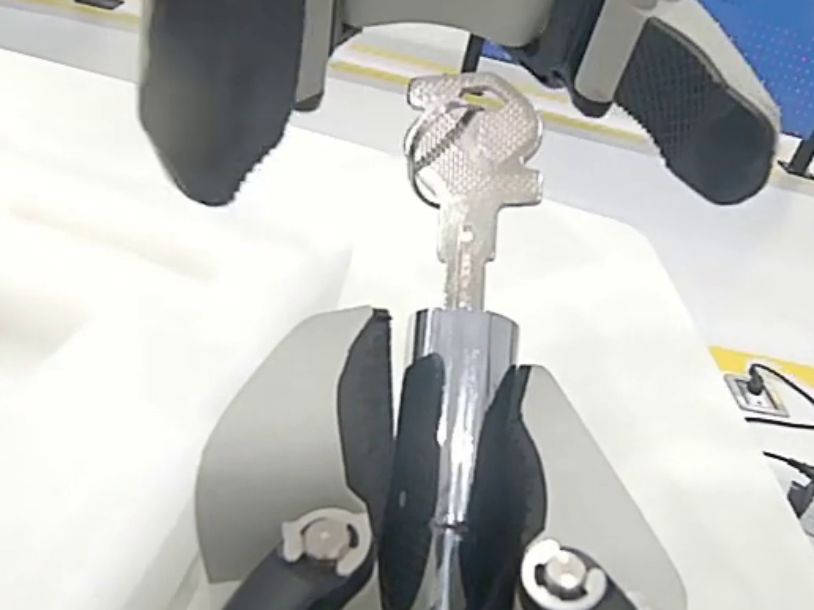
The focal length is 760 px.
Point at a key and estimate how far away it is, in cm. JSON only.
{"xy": [474, 136], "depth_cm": 14.0}
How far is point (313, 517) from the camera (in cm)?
9.2
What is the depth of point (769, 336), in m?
2.039
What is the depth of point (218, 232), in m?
0.371
